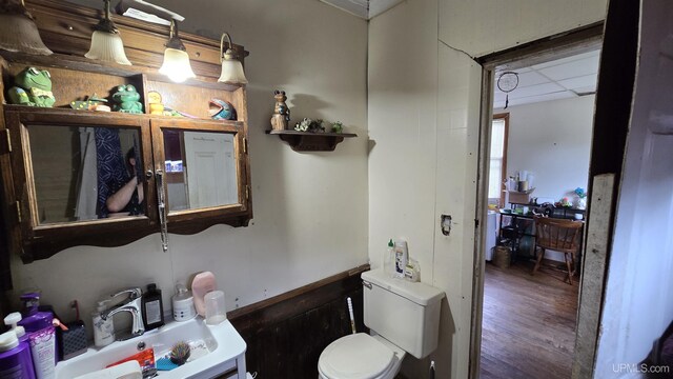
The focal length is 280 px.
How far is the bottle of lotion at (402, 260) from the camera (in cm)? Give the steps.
Opposite edges: (401, 239), (402, 276)
Physical span across the view ≈ 23.4 cm
Span in the image = √((402 - 401)² + (276 - 239)²) = 37 px
Depth = focal length × physical span / span in the image = 280 × 23.4 / 37 = 177.1 cm
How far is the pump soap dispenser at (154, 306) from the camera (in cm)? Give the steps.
Opposite edges: (150, 283), (154, 328)
Physical span across the view ≈ 18.8 cm
Span in the image = √((154 - 150)² + (328 - 283)²) = 45 px
Depth = focal length × physical span / span in the image = 280 × 18.8 / 45 = 117.0 cm
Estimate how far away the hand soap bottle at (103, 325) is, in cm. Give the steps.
Opposite edges: (101, 301), (105, 346)
Physical span across the view ≈ 17.3 cm
Span in the image = √((105 - 101)² + (346 - 301)²) = 45 px
Depth = focal length × physical span / span in the image = 280 × 17.3 / 45 = 107.6 cm
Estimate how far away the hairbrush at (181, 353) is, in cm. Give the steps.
Opposite edges: (180, 341), (180, 365)
Physical span across the view ≈ 9.6 cm
Span in the image = 365 - 341 = 24 px
Depth = focal length × physical span / span in the image = 280 × 9.6 / 24 = 112.0 cm
